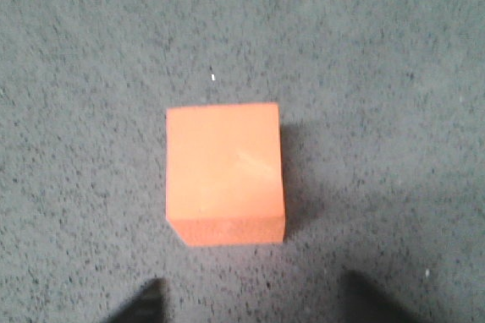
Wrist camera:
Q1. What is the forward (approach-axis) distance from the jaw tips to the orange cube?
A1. Around 0.096 metres to go.

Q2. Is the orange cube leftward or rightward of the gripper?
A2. I'd say left.

